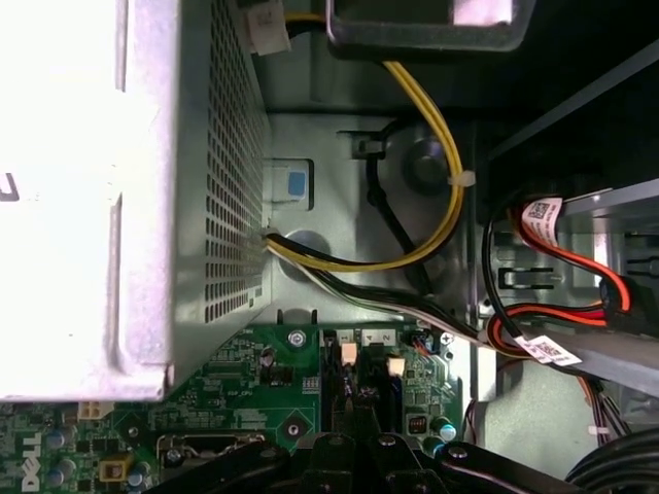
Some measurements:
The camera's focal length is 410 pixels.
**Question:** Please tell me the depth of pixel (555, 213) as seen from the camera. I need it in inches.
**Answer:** 5.6 in

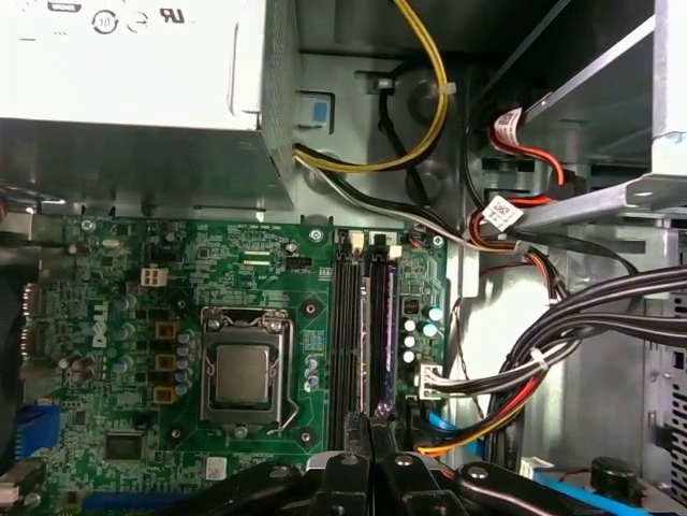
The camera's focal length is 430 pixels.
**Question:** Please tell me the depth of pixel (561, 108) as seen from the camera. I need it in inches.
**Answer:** 7.1 in

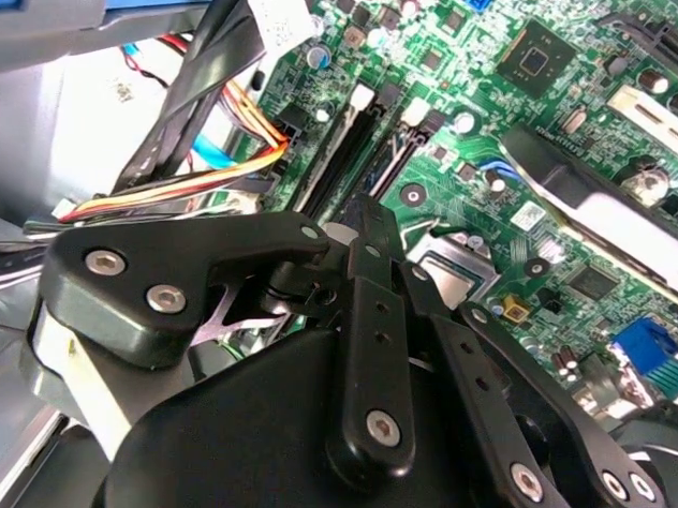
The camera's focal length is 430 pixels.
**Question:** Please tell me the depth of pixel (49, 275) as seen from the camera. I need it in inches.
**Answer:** 2.8 in

